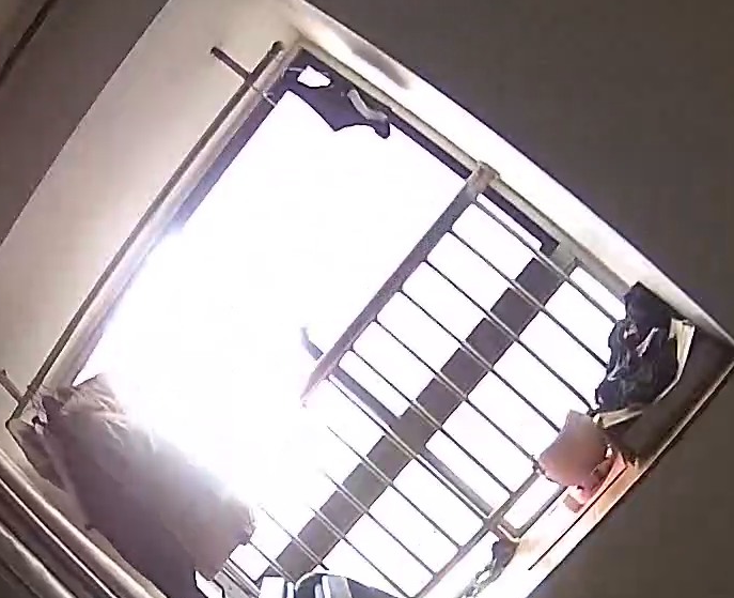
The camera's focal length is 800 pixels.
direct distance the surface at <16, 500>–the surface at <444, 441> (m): 1.4
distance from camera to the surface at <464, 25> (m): 1.8
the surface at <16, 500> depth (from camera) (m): 2.0
